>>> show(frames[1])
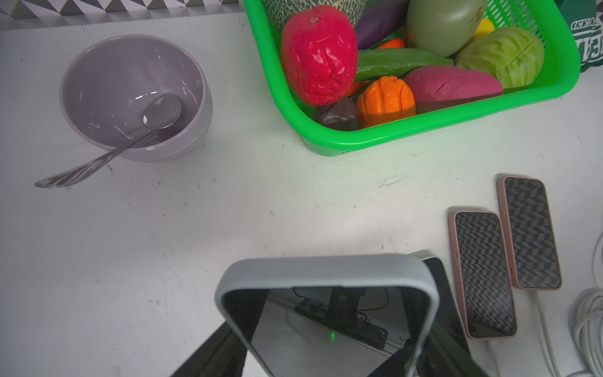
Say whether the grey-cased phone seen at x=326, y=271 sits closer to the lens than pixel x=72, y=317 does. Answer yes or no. Yes
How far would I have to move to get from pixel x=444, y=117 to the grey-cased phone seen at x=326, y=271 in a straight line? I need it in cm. 21.1
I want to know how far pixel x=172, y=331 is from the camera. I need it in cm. 21.4
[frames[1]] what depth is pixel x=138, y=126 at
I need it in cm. 22.7
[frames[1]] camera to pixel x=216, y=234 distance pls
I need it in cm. 24.0
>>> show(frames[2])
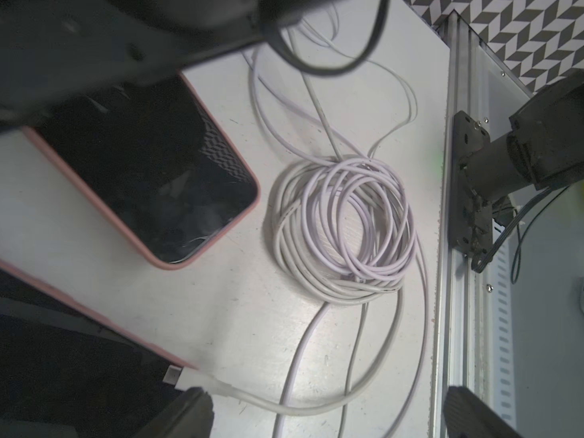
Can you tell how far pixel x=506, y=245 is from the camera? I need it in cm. 33.6
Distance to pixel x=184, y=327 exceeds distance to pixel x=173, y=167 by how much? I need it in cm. 2.6
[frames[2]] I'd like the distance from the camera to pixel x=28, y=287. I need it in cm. 13.3
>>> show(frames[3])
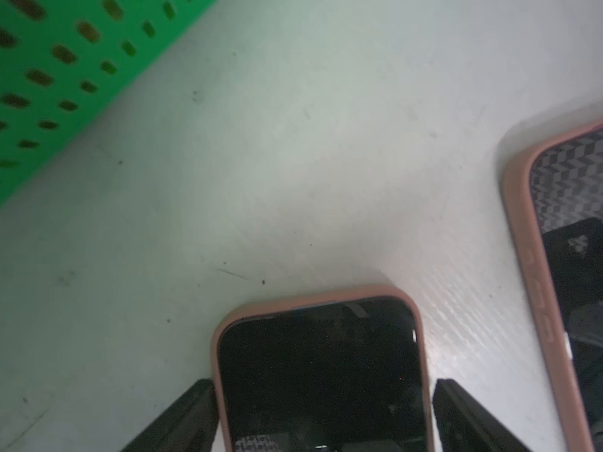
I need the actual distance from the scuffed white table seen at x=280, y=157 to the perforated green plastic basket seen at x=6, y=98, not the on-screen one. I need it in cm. 7.6
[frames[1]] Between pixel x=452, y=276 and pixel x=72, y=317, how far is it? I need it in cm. 42.1
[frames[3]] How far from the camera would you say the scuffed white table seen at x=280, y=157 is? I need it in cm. 9.8
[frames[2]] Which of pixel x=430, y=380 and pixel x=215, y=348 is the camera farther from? pixel x=430, y=380
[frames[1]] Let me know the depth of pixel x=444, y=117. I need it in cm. 20.6
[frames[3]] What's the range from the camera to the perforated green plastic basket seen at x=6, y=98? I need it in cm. 6.8
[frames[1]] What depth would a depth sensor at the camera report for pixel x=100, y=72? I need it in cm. 19.5
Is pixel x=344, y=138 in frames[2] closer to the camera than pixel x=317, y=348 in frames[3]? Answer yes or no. No
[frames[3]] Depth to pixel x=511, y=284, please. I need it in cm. 10.1
